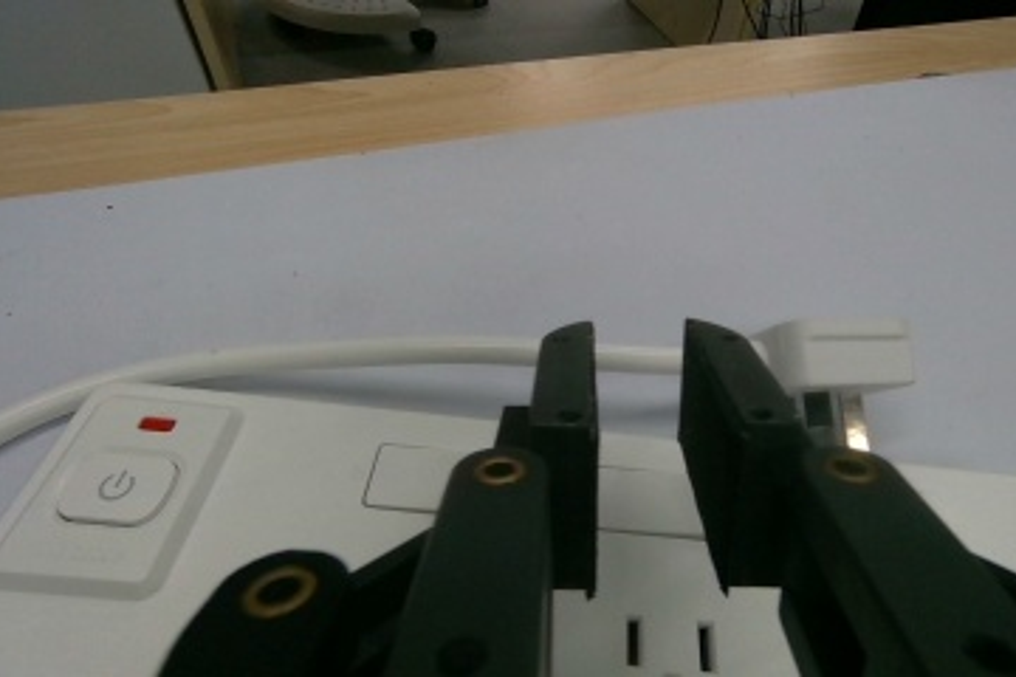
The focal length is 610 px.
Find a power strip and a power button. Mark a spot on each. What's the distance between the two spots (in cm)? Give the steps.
Power strip: at (275, 472), depth ≈ 11.9 cm
Power button: at (119, 483), depth ≈ 11.1 cm
Gap in the image plane ≈ 2.5 cm
Depth gap = 11.9 - 11.1 = 0.8 cm
Total distance = sqrt(gap in the image plane^2 + depth gap^2) = sqrt(2.5^2 + 0.8^2) = 2.6 cm
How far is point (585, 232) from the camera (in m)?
0.212
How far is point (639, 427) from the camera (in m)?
0.163
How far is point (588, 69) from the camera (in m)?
0.332
